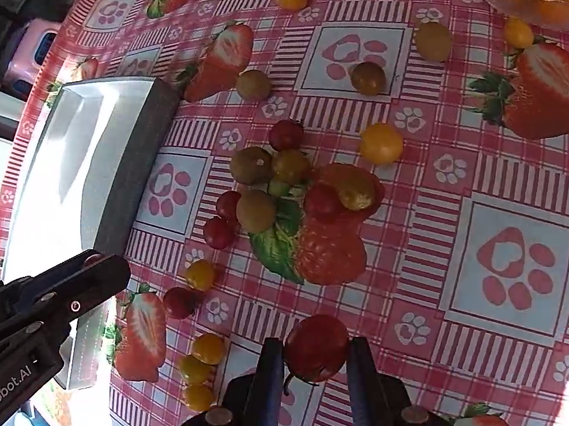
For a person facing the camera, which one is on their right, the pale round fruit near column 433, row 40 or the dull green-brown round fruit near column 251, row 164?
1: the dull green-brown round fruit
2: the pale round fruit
1: the dull green-brown round fruit
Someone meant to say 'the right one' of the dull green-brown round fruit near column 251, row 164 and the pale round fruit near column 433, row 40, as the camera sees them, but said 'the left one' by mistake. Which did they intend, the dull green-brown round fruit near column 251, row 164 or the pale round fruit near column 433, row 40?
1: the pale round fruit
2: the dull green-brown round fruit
1: the pale round fruit
